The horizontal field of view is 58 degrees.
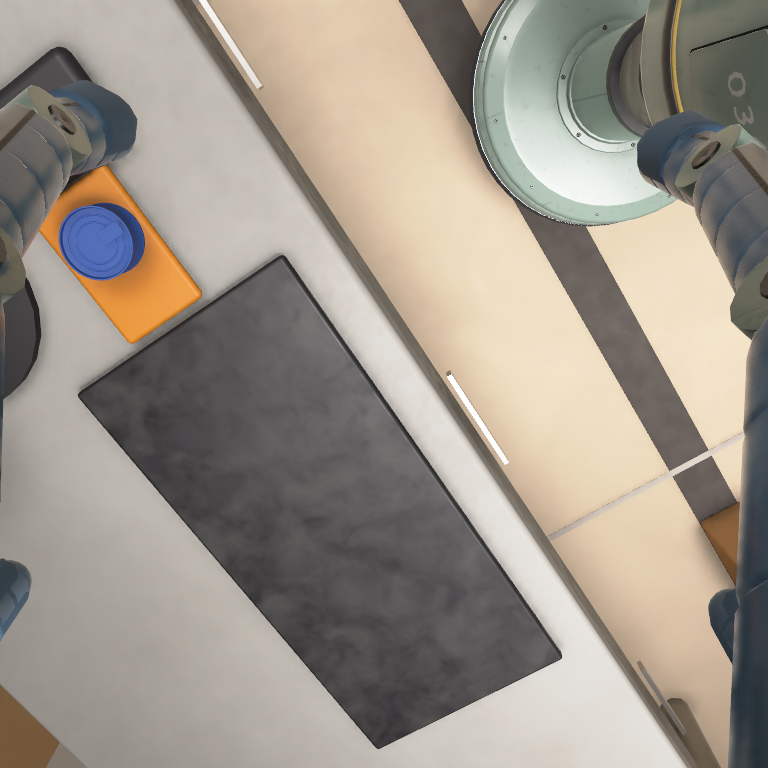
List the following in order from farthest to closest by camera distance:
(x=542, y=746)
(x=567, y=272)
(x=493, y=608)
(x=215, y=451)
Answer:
(x=567, y=272)
(x=542, y=746)
(x=493, y=608)
(x=215, y=451)

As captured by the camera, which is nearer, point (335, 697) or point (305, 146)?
point (335, 697)

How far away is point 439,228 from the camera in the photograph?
144.4 centimetres

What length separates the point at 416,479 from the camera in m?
0.776

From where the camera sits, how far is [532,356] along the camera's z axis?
153.4cm

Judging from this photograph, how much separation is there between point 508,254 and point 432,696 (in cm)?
91.4

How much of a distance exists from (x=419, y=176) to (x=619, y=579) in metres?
1.099

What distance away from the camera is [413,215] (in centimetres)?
143.6

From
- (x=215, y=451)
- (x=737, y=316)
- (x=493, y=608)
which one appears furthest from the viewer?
(x=493, y=608)

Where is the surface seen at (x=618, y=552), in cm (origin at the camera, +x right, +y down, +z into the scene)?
(58.0, 41.7, 169.8)

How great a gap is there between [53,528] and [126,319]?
0.288 m

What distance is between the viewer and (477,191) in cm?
141.9

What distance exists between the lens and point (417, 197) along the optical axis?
1.424 metres

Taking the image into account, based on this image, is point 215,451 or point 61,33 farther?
point 215,451

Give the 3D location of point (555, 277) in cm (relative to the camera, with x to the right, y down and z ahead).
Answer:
(36.8, -22.9, 147.5)

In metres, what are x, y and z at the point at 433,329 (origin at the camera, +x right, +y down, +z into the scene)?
(0.109, -0.120, 1.517)

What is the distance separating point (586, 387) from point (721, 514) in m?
0.465

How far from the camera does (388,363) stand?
2.451ft

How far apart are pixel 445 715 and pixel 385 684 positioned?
92 mm

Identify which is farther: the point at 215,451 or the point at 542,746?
the point at 542,746

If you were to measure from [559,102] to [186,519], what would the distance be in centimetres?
85.4

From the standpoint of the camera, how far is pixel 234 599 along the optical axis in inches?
33.51

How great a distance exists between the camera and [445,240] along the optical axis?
1.452 m
